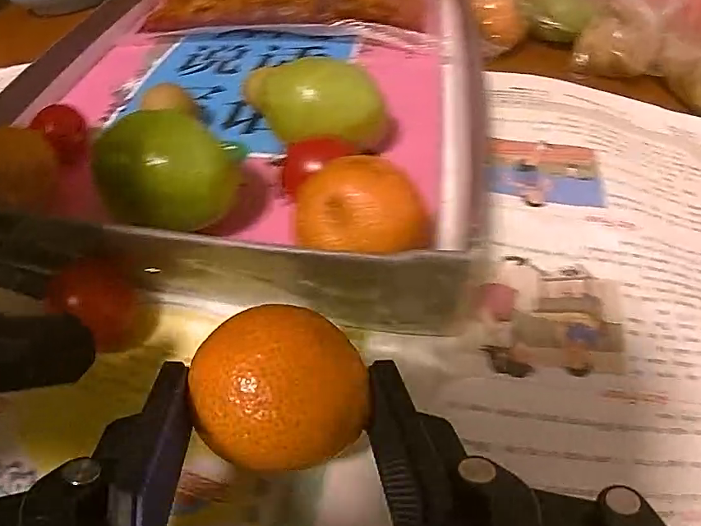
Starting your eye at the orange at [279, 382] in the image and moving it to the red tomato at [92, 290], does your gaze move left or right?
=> left
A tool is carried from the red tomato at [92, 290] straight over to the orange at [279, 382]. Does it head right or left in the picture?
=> right
